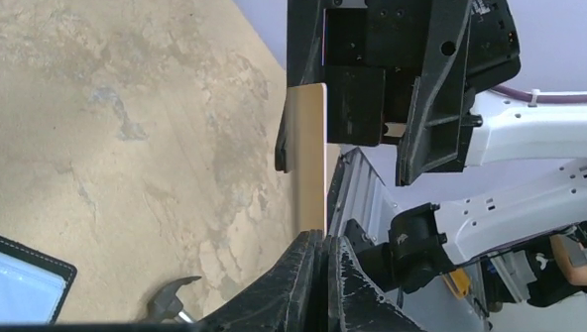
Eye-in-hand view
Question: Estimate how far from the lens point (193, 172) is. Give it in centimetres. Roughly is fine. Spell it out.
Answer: forty-four centimetres

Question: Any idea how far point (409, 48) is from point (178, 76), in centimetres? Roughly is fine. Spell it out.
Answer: thirty-one centimetres

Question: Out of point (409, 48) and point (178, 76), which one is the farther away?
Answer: point (178, 76)

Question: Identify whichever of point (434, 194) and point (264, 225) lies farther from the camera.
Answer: point (434, 194)

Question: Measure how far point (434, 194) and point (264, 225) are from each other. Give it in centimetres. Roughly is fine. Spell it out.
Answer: forty-five centimetres

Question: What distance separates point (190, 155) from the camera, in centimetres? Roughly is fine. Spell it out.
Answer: forty-five centimetres

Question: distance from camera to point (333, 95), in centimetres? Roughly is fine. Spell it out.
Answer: twenty-seven centimetres

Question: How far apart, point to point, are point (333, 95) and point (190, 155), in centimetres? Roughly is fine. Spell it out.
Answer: twenty-two centimetres

